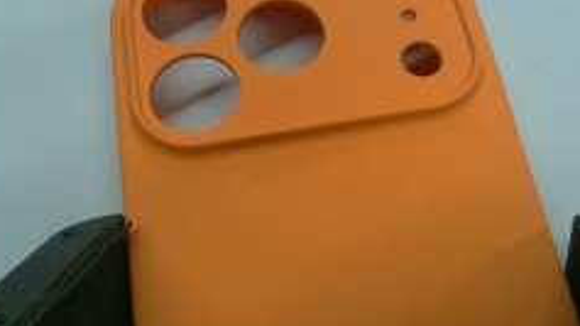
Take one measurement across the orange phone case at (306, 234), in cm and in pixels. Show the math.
True size ≈ 6.7 cm
Edges: (131, 250), (541, 214)
Apparent size = √((541 - 131)² + (250 - 214)²) = 412 px
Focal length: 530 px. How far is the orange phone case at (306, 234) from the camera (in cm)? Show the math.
Distance from the camera = focal length · true size / apparent size = 530 · 6.7 / 412 = 8.6 cm
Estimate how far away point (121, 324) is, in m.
0.084
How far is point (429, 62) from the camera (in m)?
0.096
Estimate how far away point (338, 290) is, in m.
0.083
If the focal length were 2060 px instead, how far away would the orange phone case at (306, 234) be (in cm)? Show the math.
Distance from the camera = focal length · true size / apparent size = 2060 · 6.7 / 412 = 33.5 cm
